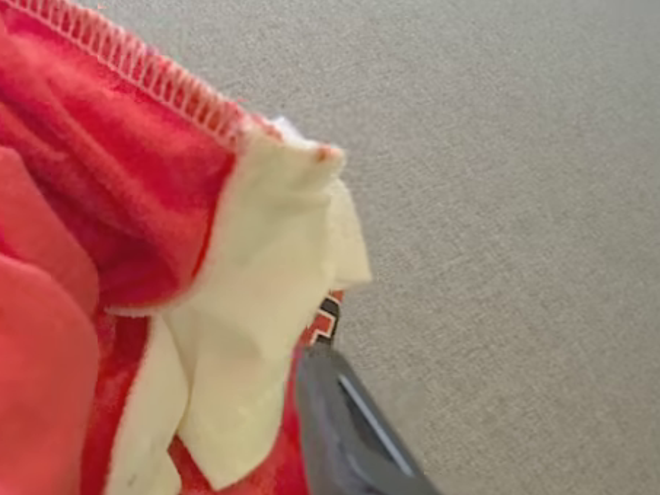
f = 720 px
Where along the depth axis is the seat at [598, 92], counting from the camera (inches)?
About 17.9 inches.
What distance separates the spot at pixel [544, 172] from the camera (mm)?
373 millimetres from the camera.
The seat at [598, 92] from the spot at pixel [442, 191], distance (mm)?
My estimate is 180 millimetres.
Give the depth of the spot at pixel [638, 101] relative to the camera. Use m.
Approximately 0.480 metres.
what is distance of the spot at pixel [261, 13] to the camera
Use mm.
326 millimetres, roughly.
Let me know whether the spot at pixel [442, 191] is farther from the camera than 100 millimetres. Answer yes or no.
yes
